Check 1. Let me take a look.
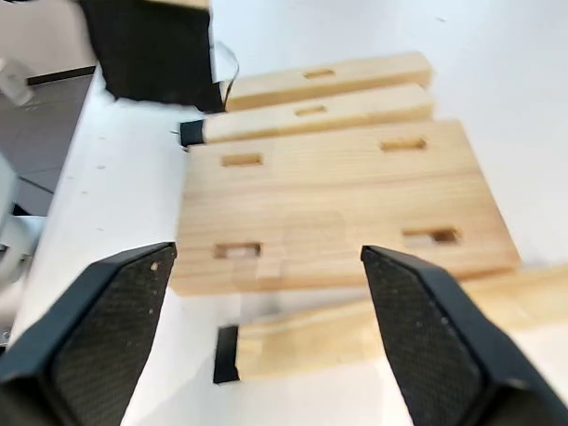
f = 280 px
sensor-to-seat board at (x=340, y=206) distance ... 211 mm.
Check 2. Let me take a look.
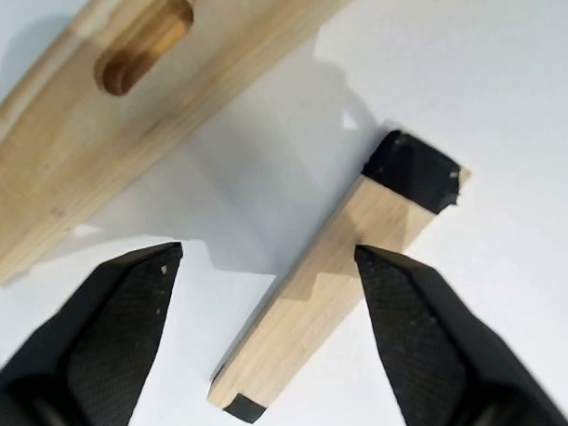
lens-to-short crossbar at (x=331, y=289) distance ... 110 mm.
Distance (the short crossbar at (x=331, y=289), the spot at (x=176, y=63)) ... 92 mm.
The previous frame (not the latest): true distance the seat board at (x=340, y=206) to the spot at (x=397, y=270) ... 136 mm.
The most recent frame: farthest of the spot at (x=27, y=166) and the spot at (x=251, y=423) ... The spot at (x=251, y=423).
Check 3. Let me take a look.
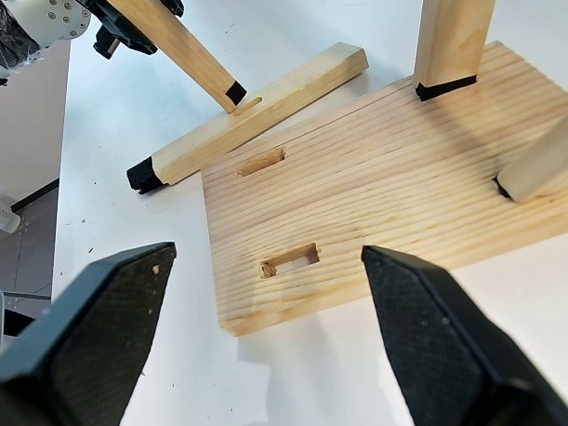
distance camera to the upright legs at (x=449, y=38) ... 166 mm.
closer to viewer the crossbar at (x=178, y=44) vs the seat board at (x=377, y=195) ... The seat board.
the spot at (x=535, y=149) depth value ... 128 mm.
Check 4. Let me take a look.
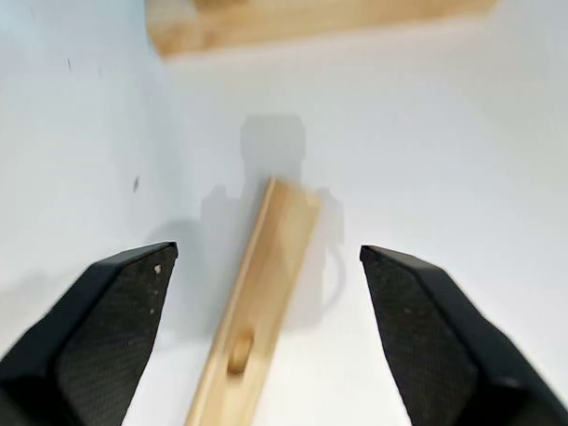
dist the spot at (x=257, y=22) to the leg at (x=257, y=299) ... 173 mm.
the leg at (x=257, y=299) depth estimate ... 160 mm.
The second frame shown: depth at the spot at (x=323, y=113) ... 100 mm.
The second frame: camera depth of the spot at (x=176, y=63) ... 82 mm.
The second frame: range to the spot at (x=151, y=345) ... 80 mm.
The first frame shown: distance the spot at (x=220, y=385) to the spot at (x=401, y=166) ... 205 mm.
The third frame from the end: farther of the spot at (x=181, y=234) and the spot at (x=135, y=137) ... The spot at (x=181, y=234).
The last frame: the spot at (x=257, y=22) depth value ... 189 mm.
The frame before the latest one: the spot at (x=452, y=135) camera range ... 176 mm.
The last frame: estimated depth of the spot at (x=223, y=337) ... 156 mm.
